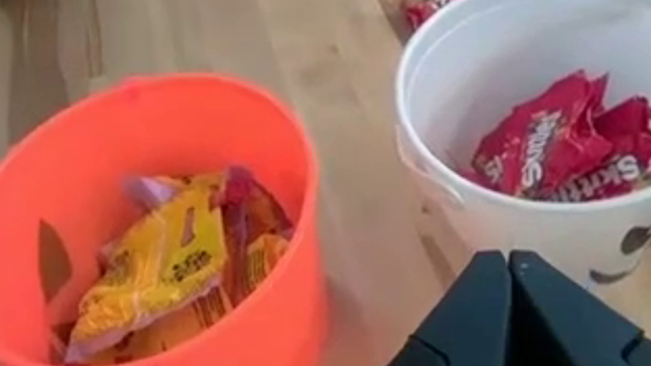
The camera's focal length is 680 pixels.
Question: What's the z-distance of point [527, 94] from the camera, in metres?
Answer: 0.366 meters

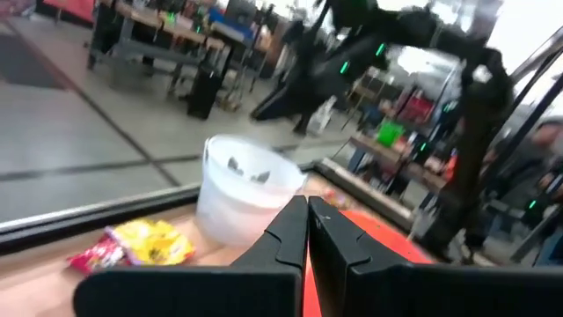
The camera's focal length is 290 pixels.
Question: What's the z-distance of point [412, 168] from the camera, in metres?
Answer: 1.681 meters

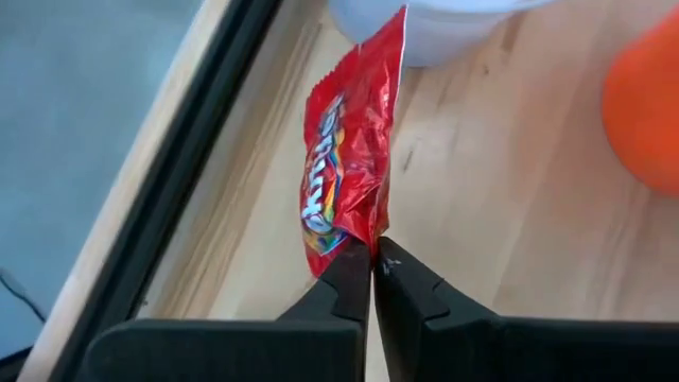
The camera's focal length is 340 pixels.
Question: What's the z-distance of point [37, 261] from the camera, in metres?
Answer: 1.057 meters

